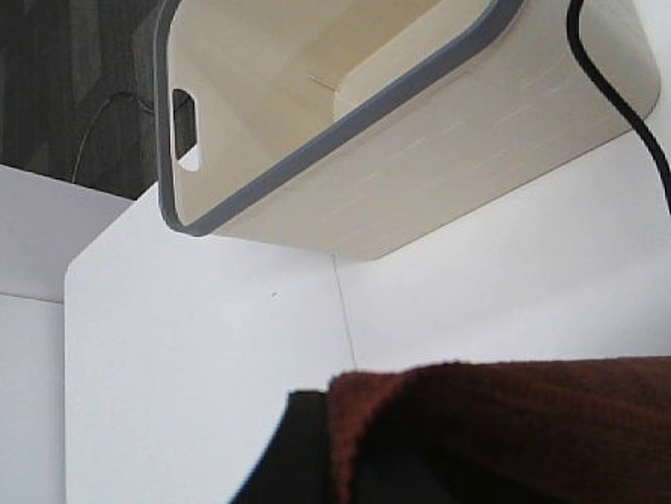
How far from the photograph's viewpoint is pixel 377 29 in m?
0.725

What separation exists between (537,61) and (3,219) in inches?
43.21

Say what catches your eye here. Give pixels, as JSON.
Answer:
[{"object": "towel", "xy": [570, 447]}, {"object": "black cable", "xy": [632, 116]}]

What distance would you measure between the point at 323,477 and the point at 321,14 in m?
0.661

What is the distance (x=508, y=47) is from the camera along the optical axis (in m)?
0.432

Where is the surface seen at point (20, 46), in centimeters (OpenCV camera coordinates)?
(-155.8, -101.8, 368.6)

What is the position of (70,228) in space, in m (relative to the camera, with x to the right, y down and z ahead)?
(-0.499, -0.044, 1.400)

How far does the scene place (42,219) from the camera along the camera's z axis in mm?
1366

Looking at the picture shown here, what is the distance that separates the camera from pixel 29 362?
1.131m

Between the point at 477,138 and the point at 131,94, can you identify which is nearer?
the point at 477,138

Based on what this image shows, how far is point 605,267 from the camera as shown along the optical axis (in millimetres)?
542

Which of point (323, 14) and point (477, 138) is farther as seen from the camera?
point (323, 14)

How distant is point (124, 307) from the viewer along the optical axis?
1.053m

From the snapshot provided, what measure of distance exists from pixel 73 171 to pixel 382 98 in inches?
107.50

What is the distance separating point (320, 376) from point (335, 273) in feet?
0.338

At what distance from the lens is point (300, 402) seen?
0.112 m

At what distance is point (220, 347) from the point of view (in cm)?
86.8

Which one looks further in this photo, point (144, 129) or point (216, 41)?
point (144, 129)
